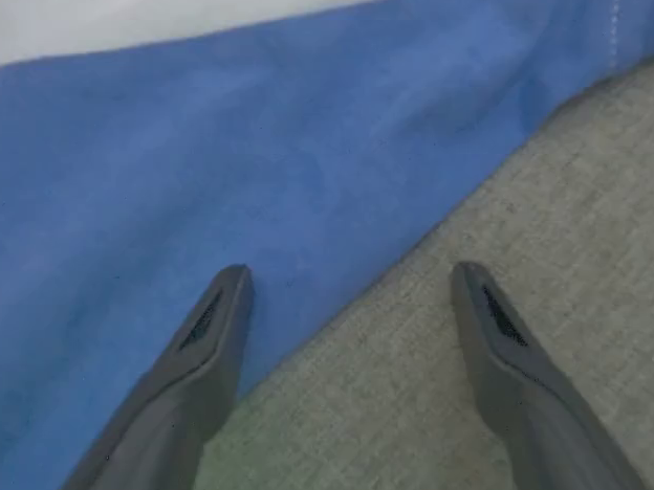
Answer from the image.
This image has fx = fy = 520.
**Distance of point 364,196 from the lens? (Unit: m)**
0.105 meters

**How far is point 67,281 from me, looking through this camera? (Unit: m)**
0.110 meters

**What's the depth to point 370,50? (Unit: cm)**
11.5 centimeters

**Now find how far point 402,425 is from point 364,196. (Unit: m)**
0.045 meters

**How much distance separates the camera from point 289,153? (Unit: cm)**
11.5 centimeters

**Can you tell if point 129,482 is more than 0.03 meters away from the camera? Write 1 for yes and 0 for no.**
1

